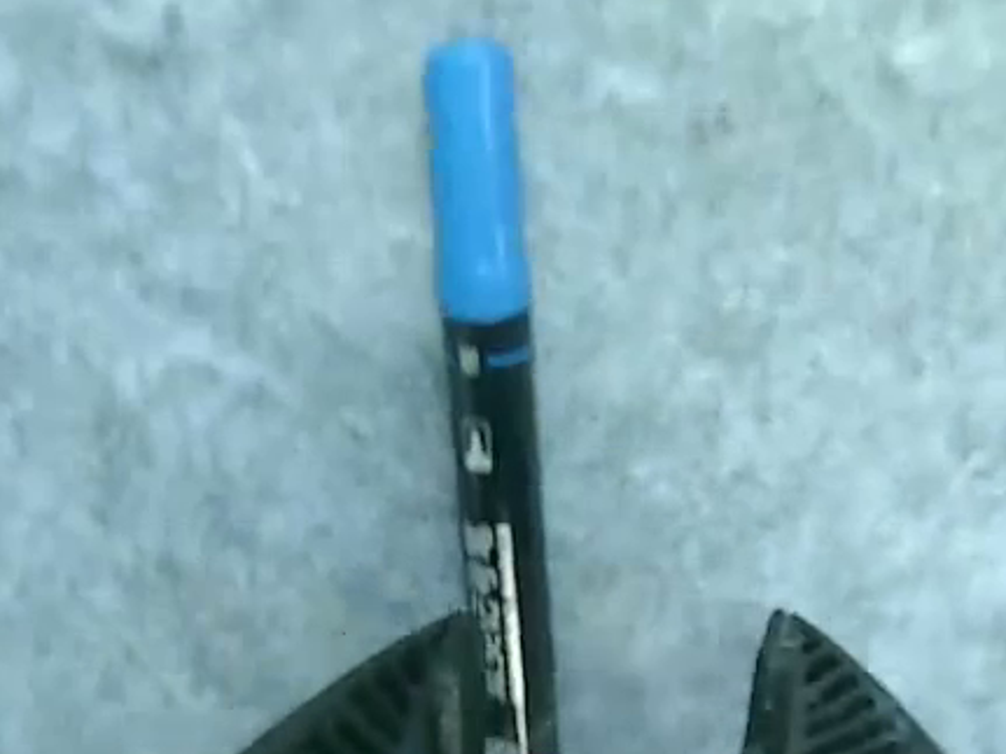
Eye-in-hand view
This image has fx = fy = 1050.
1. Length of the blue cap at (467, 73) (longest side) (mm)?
about 29 mm
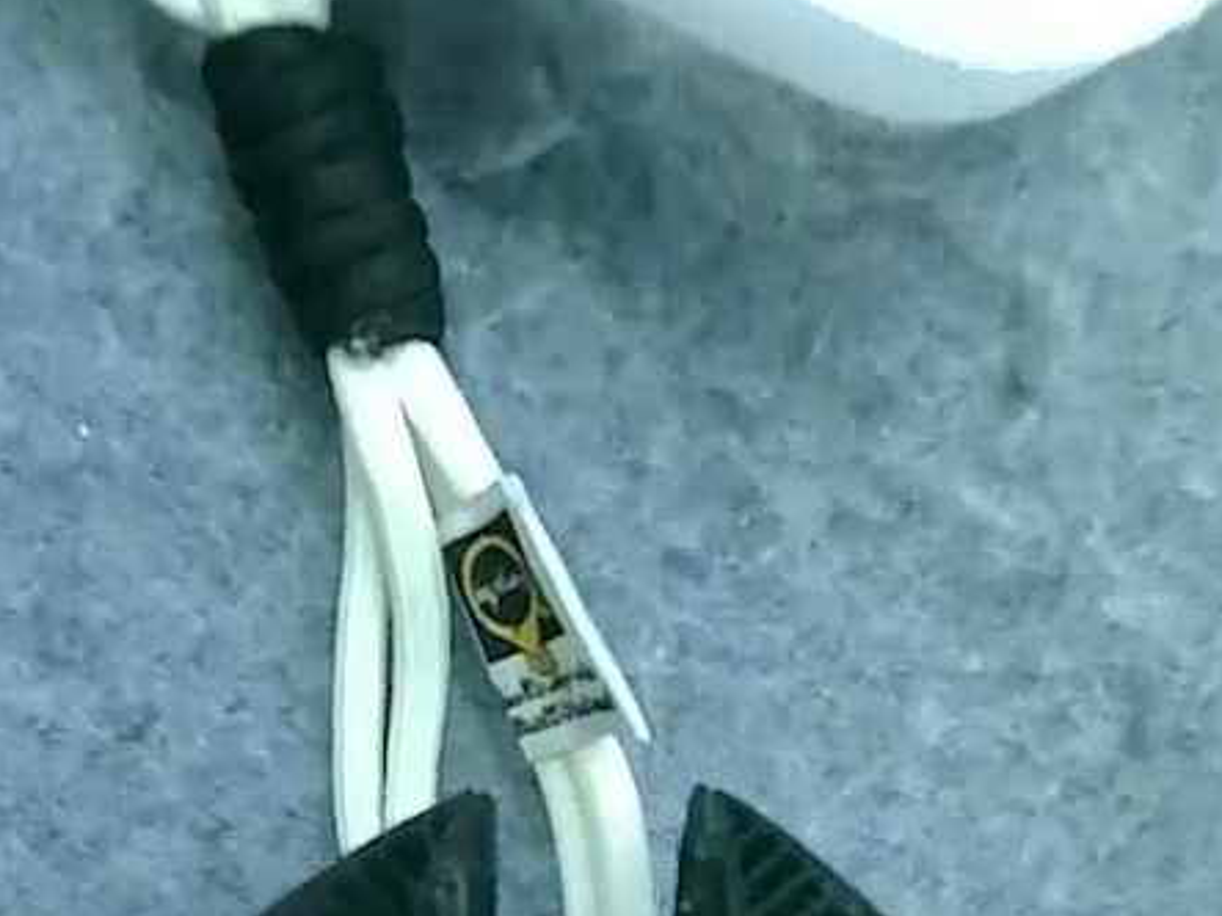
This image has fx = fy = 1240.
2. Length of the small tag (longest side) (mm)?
about 27 mm
